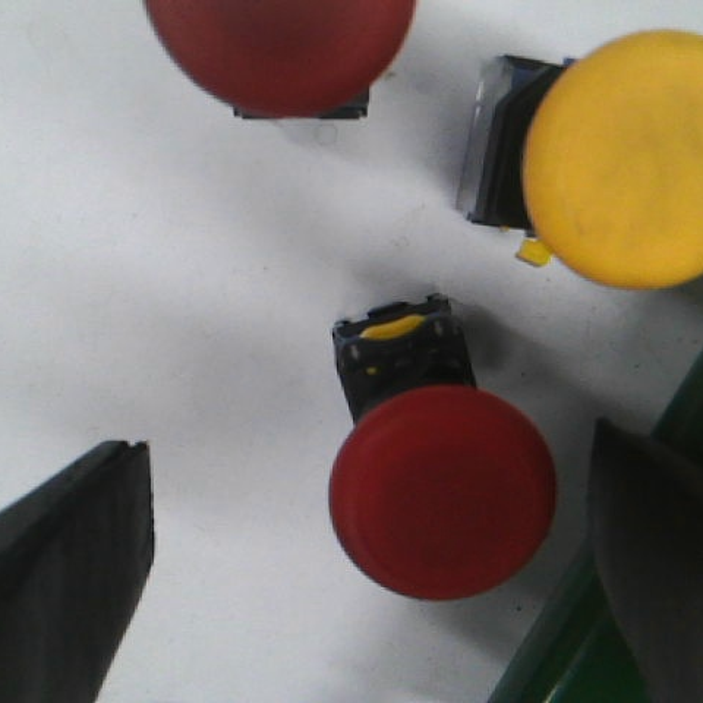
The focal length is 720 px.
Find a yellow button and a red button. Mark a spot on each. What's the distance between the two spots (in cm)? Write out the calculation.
Yellow button: pixel (651, 164), depth ≈ 10.8 cm
Red button: pixel (443, 482), depth ≈ 11.9 cm
Gap across the image ≈ 5.8 cm
Depth gap = 11.9 − 10.8 = 1.1 cm
Distance = √(gap across the image² + depth gap²) = √(5.8² + 1.1²) = 5.9 cm
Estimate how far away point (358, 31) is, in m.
0.101
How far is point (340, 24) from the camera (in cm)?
10.1
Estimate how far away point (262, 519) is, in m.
0.203
